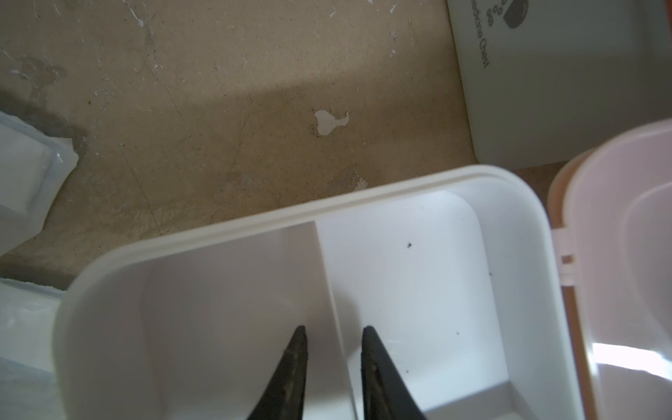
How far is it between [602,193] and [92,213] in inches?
11.77

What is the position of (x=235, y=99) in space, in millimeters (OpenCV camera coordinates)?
(-83, -84, 196)

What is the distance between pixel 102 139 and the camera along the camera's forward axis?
18.5 centimetres

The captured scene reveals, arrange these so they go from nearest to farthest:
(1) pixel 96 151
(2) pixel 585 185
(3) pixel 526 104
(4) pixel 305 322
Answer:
(2) pixel 585 185 → (4) pixel 305 322 → (3) pixel 526 104 → (1) pixel 96 151

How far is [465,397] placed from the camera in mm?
115

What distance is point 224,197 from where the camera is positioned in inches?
7.65

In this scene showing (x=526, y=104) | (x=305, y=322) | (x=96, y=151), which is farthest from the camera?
(x=96, y=151)

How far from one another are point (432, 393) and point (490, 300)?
5.0 centimetres

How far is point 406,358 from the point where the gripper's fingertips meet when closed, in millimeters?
35

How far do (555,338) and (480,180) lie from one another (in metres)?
0.07

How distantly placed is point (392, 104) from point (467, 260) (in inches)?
5.81

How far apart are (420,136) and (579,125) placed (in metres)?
0.10

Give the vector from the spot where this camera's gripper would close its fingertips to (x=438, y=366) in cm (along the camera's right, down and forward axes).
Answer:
(4.9, 2.0, 1.7)

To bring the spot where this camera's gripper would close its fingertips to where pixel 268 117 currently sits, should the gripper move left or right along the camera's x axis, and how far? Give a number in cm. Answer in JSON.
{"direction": "left", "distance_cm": 5.6}

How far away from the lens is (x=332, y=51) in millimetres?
206

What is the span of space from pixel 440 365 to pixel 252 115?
205 millimetres

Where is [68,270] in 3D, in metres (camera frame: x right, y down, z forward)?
(-0.205, 0.045, 0.181)

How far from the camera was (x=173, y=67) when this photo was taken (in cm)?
19.1

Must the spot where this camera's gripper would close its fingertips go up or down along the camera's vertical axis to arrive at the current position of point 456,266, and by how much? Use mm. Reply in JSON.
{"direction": "up", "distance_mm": 24}

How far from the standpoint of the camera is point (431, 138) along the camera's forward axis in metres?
0.21

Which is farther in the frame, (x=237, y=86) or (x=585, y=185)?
(x=237, y=86)

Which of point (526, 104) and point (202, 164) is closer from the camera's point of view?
point (526, 104)

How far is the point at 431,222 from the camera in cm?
11.0

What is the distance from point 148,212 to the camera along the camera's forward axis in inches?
7.39

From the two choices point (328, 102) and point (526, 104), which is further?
point (328, 102)

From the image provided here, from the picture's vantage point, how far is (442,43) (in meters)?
0.22

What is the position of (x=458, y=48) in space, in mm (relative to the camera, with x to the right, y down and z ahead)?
(111, -133, 211)
